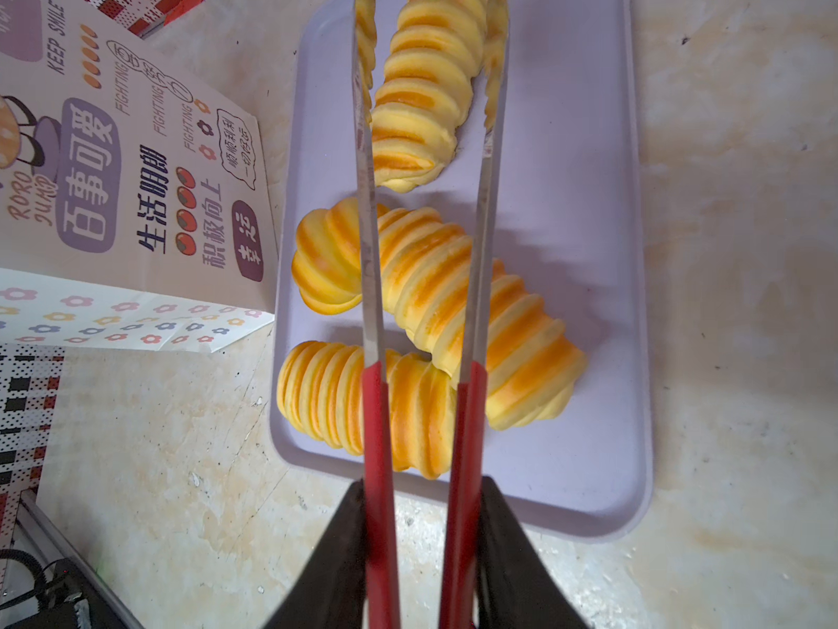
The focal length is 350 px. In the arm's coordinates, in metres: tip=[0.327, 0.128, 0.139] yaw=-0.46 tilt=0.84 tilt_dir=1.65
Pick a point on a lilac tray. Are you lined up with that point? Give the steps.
Lilac tray: at (570, 468)
Where the gripper would land if lowered straight down: (417, 508)
Offset right in the image ≈ 0.022 m
Offset up in the image ≈ -0.008 m, after correcting for the viewing angle (in raw pixels, the point is above the landing spot)
Image right, in the arm's axes = (cos(yaw), sin(yaw)) = (cos(-0.46), sin(-0.46)) = (0.896, -0.444)
Image up, in the arm's axes = (-sin(yaw), cos(yaw)) = (0.444, 0.896)
Move = offset right * image right + offset up * image up = 0.022 * (0.896, -0.444) + (-0.008) * (0.444, 0.896) = (0.016, -0.017) m
Goal = tip + move = (0.327, 0.128) + (0.016, -0.017) = (0.343, 0.111) m
Length of the move = sqrt(0.016^2 + (-0.017)^2) = 0.023 m
Lined up (within 0.02 m)? 0.023 >= 0.02, so no
